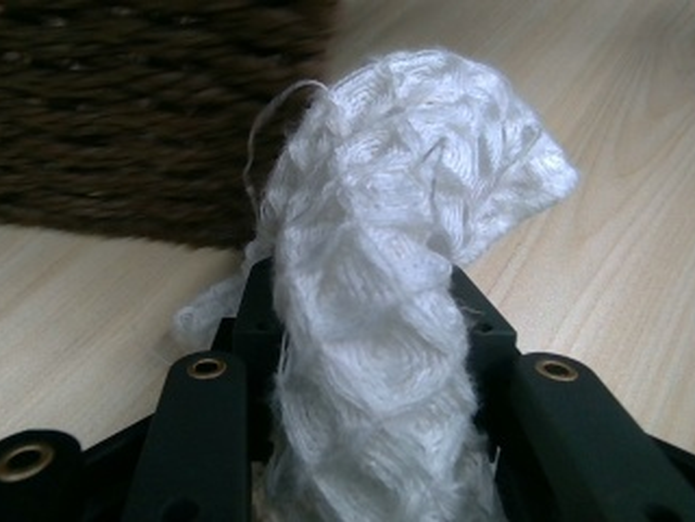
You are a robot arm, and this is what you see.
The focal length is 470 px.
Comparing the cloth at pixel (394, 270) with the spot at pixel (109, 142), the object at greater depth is the spot at pixel (109, 142).
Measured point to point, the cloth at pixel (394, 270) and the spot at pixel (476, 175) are 3.0 centimetres apart.
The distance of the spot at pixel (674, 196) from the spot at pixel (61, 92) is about 21.3 centimetres.
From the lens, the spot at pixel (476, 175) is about 8.7 centimetres away.
